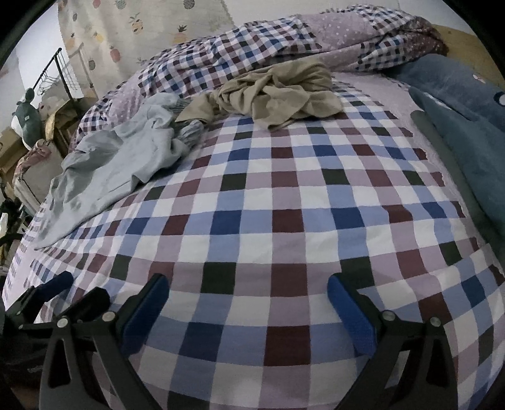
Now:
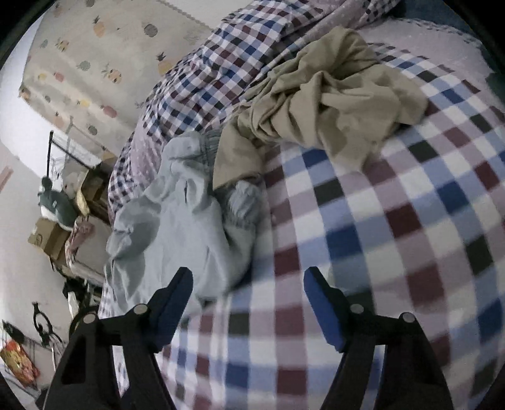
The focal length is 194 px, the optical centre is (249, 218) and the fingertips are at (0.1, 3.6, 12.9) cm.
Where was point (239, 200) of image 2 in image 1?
[188, 128]
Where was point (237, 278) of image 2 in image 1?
[167, 164]
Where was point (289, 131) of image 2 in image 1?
[238, 102]
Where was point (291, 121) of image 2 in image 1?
[241, 97]
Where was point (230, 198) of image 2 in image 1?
[183, 128]
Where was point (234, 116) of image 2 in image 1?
[209, 92]
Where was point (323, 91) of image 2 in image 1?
[266, 85]
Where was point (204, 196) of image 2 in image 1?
[167, 123]
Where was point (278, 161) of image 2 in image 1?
[223, 120]
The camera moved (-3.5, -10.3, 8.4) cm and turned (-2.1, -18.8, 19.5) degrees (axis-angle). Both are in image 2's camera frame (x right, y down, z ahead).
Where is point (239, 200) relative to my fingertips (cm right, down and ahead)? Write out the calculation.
In image 1: (188, 128)
Lens distortion: too large to triangulate
Depth ≈ 18.9 cm
Right of the camera = (x - centre x) · depth / focal length = (239 - 249) · 18.9 / 194 = -1.0 cm
Down from the camera = (y - centre y) · depth / focal length = (200 - 218) · 18.9 / 194 = -1.8 cm
From the fingertips = (right, down, depth) - fingertips = (-1.0, -1.8, 18.9) - (0.1, 3.6, 12.9) = (-1.1, -5.4, 6.0) cm
Between the fingers? no
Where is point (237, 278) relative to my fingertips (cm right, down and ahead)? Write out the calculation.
In image 1: (167, 164)
Lens distortion: small
Without the rotation = (167, 164) rotated by (2.1, 18.8, -19.5) degrees = (221, 179)
Disparity in y = 179 - 278 = -99 px
Pixels from centre = 179 - 218 = -39 px
Depth = (focal length · move down - pixels from centre · move ahead) / disparity = (194 · (-10.3) - (-39) · 8.4) / (-99) = (-1998.2 - (-327.6)) / (-99) = -1670.6 / (-99) = 16.9 cm
Right of the camera ≈ -1.1 cm
Down from the camera ≈ 5.4 cm
From the fingertips = (right, down, depth) - fingertips = (-1.1, 5.4, 16.9) - (0.1, 3.6, 12.9) = (-1.2, 1.8, 4.0) cm
Between the fingers? no
